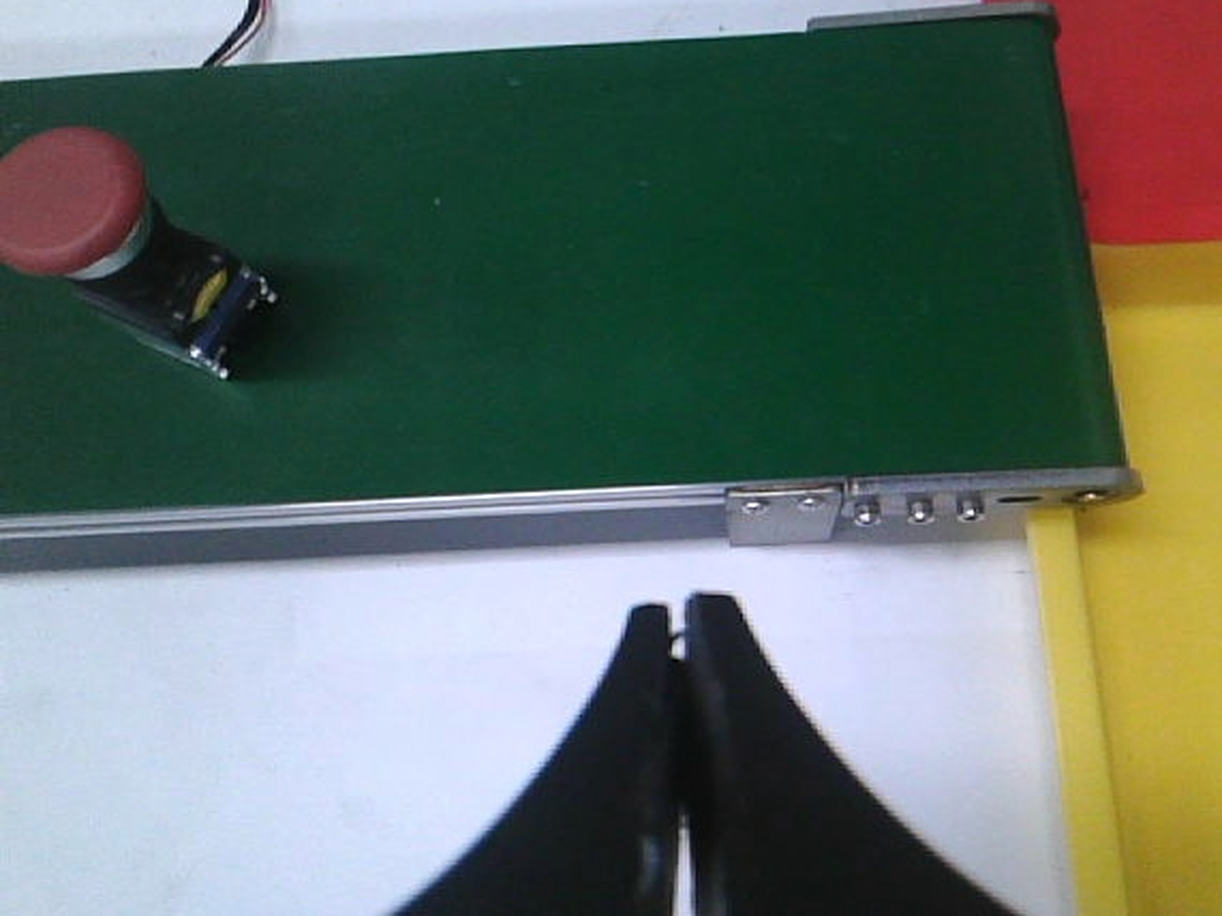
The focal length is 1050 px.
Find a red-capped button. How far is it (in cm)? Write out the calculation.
Location: (73, 185)
Edges: (72, 127), (72, 272)
Apparent span = 272 - 127 = 145 px
Real span ≈ 3.5 cm
Depth = focal length * real span / apparent span = 1050 * 3.5 / 145 = 25.3 cm
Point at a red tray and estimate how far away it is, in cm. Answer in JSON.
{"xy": [1214, 22], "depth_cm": 40.7}
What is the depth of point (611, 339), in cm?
30.6
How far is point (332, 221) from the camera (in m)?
0.32
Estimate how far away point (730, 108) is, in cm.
32.9
